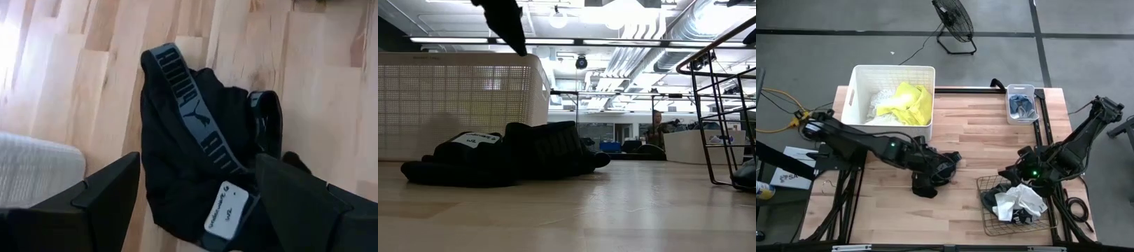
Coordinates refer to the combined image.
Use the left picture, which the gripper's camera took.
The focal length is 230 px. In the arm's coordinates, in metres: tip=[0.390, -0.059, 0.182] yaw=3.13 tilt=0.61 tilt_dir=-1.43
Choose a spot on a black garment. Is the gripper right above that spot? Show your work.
Black garment: at (197, 168)
Spot straight below the gripper: (201, 177)
Gap right in the image: about -0.005 m
Gap up in the image: about 0.010 m
Image right, in the arm's axes = (cos(yaw), sin(yaw)) = (cos(3.13), sin(3.13)) = (-1.000, 0.012)
Image up, in the arm's axes = (-sin(yaw), cos(yaw)) = (-0.012, -1.000)
Move = gap right * image right + gap up * image up = -0.005 * (-1.000, 0.012) + 0.010 * (-0.012, -1.000) = (0.005, -0.010) m
New position = tip + move = (0.390, -0.059) + (0.005, -0.010) = (0.395, -0.069) m
Distance to move = sqrt(0.005^2 + (-0.010)^2) = 0.011 m
Lined up (within 0.02 m)? 0.011 < 0.02, so yes
